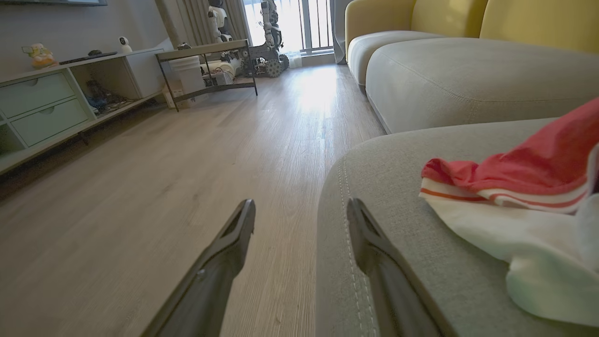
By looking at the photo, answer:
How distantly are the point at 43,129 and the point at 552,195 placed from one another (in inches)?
74.66

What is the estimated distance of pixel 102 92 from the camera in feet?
5.89

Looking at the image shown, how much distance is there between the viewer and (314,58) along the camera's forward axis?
3.28 m

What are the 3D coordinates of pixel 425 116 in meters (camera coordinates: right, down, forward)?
(0.317, -0.129, 0.577)

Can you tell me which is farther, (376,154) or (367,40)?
(367,40)

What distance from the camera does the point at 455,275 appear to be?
137mm

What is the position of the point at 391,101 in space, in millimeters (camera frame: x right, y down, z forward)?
(341, -244, 842)

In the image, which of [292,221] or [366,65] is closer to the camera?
[292,221]

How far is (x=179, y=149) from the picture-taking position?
4.225 feet

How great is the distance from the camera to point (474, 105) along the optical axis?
44.7cm

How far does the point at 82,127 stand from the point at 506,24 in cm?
231.5

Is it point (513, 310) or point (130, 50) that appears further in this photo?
point (130, 50)

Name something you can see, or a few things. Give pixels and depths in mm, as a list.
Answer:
- seat (398, 154): 270 mm

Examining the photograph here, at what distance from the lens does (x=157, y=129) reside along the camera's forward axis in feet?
5.46

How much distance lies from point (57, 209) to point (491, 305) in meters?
1.36

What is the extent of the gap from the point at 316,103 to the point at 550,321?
1664mm

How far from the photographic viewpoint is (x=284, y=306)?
475 millimetres

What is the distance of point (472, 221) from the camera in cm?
15.7
